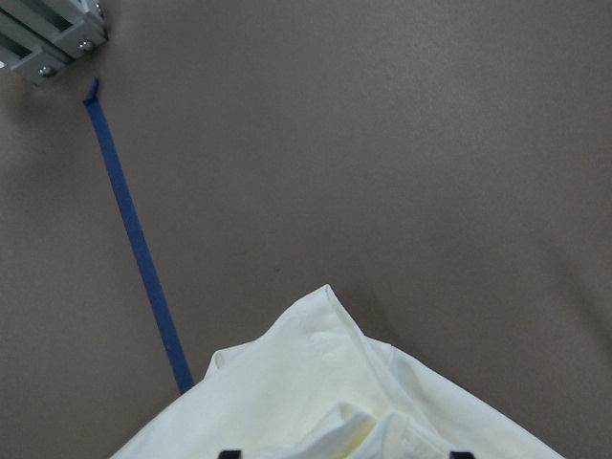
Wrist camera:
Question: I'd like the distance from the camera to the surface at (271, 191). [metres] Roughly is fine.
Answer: 0.25 m from the camera.

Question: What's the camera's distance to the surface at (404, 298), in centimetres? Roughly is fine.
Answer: Maybe 22 cm.

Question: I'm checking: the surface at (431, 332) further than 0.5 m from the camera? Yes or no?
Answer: No

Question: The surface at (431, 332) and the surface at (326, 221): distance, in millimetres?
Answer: Roughly 78 mm in a straight line.

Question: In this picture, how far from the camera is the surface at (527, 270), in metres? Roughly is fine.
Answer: The surface at (527, 270) sits about 0.21 m away.

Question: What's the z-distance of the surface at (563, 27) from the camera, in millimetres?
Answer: Around 224 mm.

